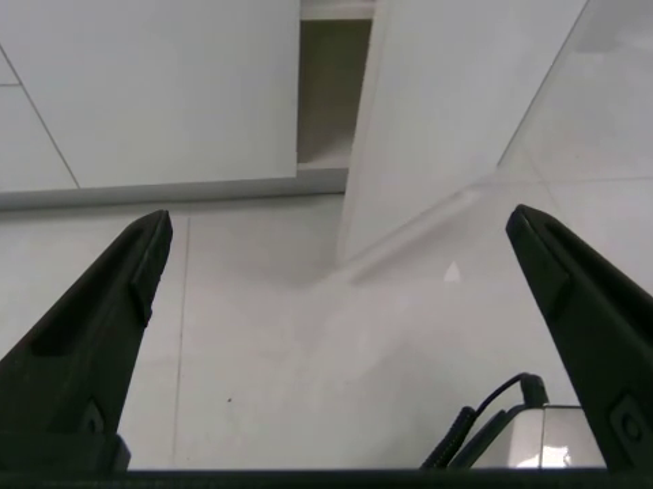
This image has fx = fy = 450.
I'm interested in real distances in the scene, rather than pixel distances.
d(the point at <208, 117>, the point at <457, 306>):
0.51m
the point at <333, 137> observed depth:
0.77m
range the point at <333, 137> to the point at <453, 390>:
0.46m
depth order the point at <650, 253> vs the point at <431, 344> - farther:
the point at <650, 253>
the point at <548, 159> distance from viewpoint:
1.03m
